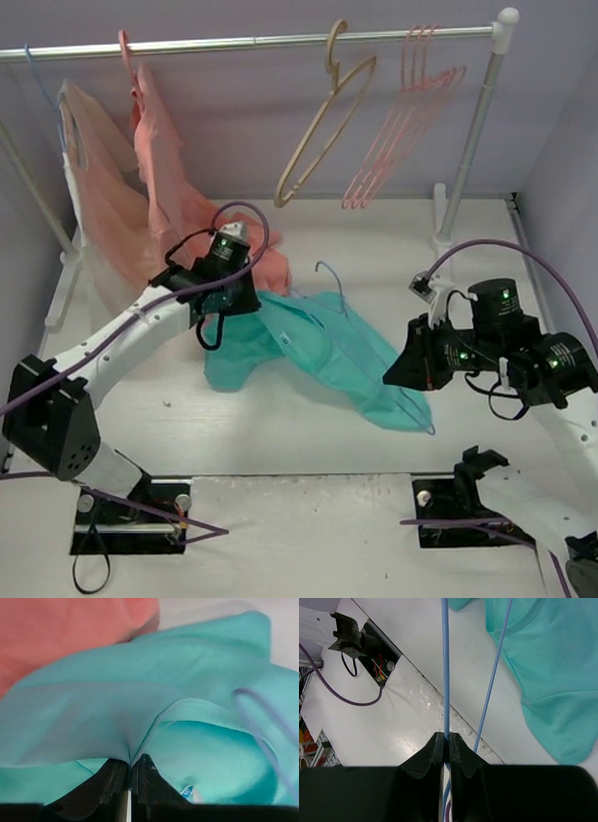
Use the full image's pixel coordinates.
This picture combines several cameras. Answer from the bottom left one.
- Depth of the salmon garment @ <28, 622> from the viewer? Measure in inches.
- That's 8.8 inches.
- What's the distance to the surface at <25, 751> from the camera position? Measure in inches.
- Depth: 7.3 inches.
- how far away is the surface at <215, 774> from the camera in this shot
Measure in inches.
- Depth: 9.2 inches.
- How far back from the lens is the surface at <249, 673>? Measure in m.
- It's about 0.287 meters away.
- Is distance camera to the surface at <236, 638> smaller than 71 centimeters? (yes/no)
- yes
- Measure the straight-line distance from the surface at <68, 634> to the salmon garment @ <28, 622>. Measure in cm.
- They're about 3.4 centimeters apart.
